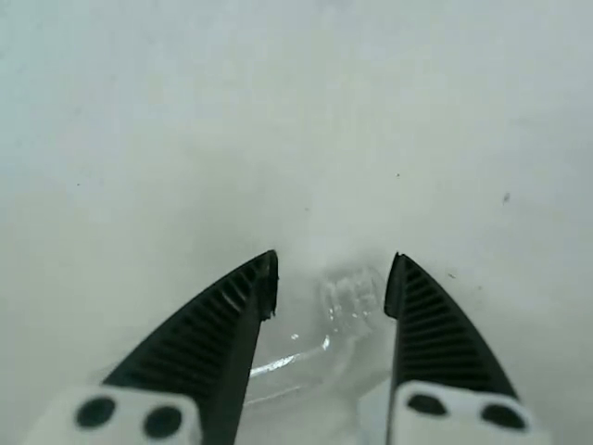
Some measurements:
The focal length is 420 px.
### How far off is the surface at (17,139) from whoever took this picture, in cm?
18.1 centimetres.

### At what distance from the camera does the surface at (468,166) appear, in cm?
13.4 centimetres.

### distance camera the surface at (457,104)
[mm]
131 millimetres.

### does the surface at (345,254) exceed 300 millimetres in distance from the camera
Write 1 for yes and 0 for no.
0

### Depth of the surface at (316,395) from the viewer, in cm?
17.0 centimetres.

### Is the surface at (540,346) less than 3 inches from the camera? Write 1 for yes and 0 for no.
0

